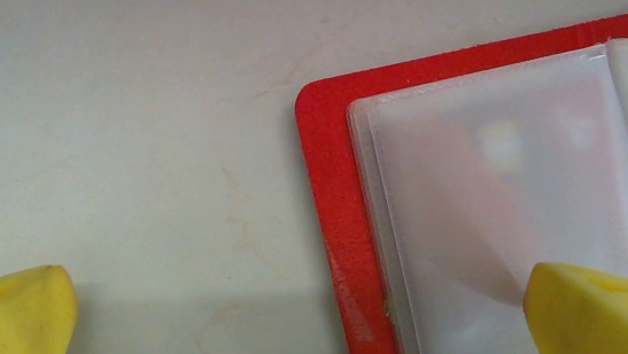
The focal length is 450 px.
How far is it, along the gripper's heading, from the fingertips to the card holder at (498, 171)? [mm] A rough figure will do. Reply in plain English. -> That'd be 24 mm.
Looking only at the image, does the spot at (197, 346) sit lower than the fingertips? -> Yes.
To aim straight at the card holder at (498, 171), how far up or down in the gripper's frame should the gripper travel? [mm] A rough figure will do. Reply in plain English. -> About 13 mm up.
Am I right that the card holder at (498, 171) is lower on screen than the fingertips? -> No.
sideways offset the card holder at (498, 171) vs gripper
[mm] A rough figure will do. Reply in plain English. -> About 49 mm right.
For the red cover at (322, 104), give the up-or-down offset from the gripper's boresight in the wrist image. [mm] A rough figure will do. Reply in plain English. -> Shift 29 mm up to line up.
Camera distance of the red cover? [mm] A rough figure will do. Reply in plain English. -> I'd estimate 107 mm.
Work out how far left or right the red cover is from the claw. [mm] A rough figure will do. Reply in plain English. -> It comes to 6 mm right.
